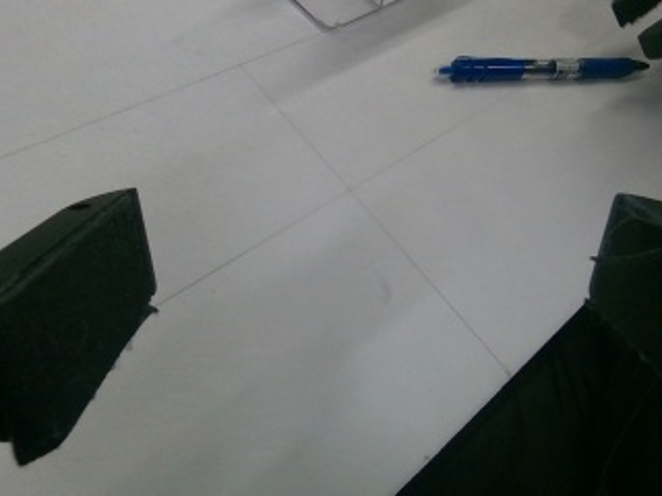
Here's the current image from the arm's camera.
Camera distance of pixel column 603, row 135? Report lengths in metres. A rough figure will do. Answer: 0.26
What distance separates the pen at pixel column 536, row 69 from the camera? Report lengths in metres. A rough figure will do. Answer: 0.27
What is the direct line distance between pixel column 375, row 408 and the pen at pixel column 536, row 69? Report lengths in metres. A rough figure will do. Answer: 0.22
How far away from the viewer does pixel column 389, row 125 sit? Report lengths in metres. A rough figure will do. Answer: 0.23
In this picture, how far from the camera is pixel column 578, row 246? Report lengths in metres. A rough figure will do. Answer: 0.22
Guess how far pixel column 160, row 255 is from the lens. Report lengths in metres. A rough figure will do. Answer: 0.18
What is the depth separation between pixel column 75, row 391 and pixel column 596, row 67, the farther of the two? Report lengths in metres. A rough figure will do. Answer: 0.21
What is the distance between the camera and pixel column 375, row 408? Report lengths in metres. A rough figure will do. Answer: 0.17
